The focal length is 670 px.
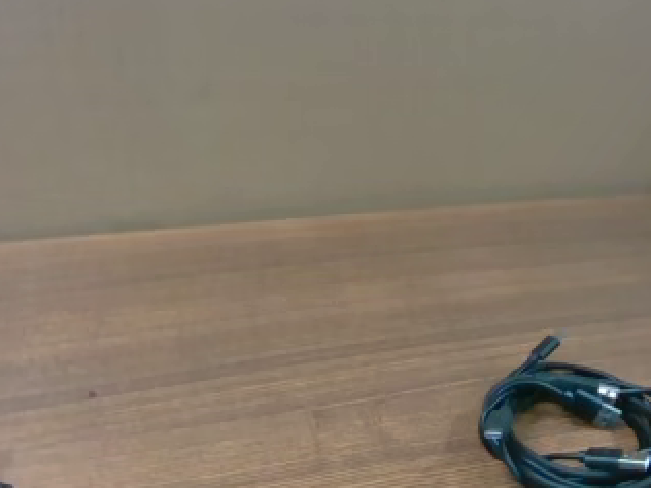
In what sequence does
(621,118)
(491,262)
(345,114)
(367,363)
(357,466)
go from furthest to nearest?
1. (621,118)
2. (345,114)
3. (491,262)
4. (367,363)
5. (357,466)

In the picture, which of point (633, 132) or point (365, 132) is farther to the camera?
point (633, 132)

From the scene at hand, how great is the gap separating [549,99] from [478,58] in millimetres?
88

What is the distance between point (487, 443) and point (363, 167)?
14.00 inches

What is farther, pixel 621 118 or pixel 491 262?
pixel 621 118

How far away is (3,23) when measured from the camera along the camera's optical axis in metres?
0.535

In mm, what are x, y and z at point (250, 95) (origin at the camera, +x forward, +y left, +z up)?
(597, 65, 129)

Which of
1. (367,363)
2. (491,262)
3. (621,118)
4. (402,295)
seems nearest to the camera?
(367,363)

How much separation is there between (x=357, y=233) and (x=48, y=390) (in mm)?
295

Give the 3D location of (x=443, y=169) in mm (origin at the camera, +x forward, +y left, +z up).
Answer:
(663, -118, 72)

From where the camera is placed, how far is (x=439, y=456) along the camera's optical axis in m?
0.348

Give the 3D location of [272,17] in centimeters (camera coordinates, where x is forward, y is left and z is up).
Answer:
(57.3, 4.3, 18.8)

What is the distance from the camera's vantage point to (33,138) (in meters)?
0.576

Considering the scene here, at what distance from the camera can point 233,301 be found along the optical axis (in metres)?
0.497

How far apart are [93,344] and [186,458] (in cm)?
13.5

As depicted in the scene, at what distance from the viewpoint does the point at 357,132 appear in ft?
2.065

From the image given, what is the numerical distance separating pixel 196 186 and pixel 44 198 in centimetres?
13.1

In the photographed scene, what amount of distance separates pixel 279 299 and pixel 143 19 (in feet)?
0.831

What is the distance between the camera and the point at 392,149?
0.643 metres

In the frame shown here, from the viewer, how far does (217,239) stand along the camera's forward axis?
593 mm

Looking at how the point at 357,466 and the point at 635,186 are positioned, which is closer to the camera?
the point at 357,466

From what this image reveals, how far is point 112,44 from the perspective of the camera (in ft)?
1.829

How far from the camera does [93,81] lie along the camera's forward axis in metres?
0.566
